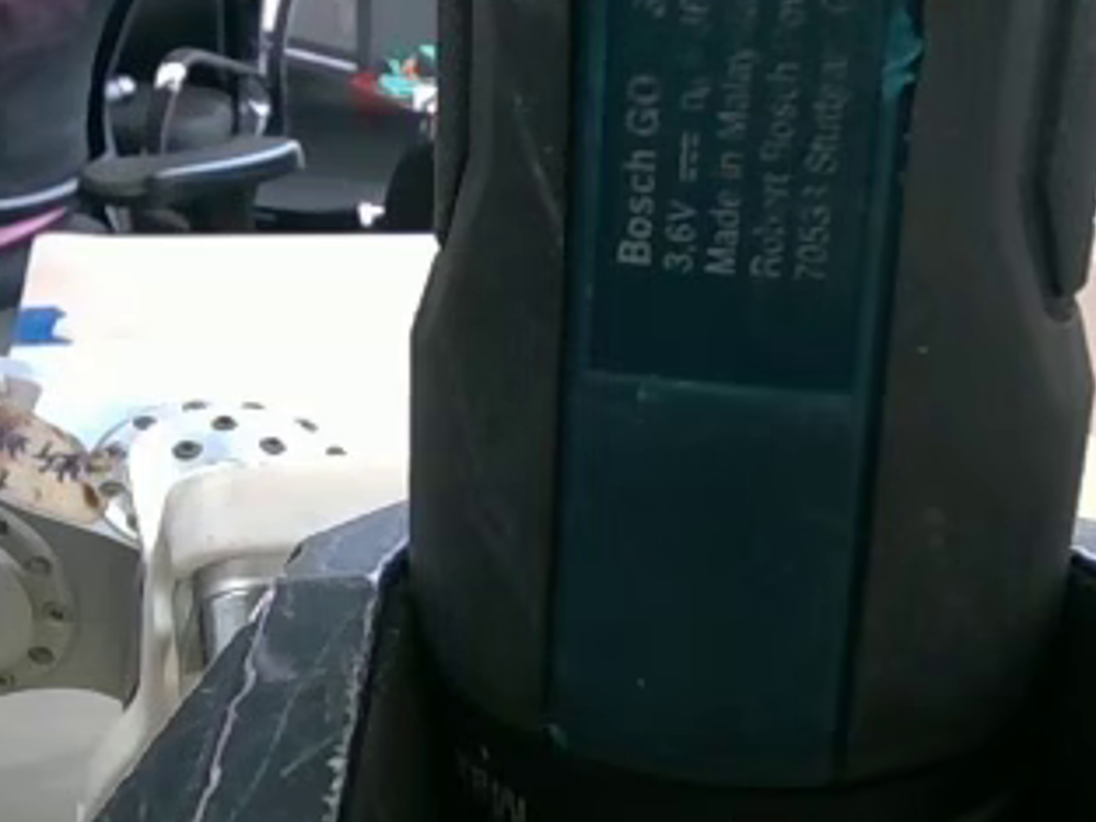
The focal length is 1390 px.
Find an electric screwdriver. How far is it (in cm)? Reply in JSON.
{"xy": [782, 1], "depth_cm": 6.0}
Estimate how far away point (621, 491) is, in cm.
6.6
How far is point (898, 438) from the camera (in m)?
0.064
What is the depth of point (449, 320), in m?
0.068
